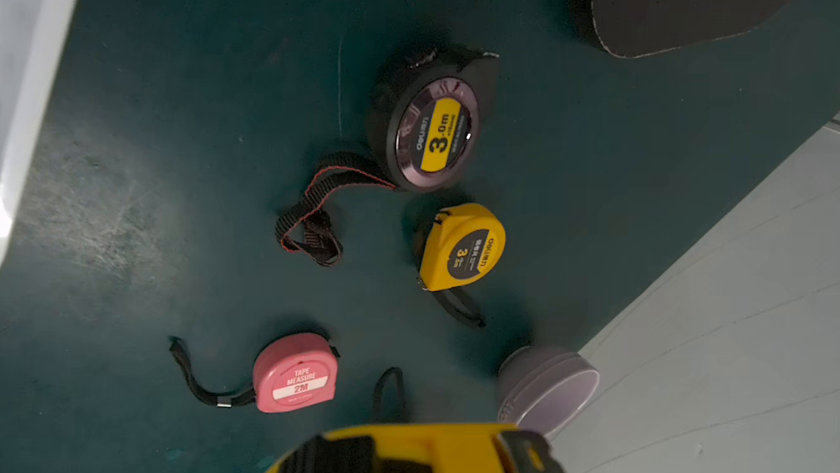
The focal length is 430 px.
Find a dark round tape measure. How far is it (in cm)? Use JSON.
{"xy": [433, 93], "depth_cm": 19.7}
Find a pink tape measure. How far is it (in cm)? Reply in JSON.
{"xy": [298, 362], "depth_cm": 28.9}
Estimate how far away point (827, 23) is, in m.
0.35
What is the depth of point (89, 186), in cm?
18.5
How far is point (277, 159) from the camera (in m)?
0.22
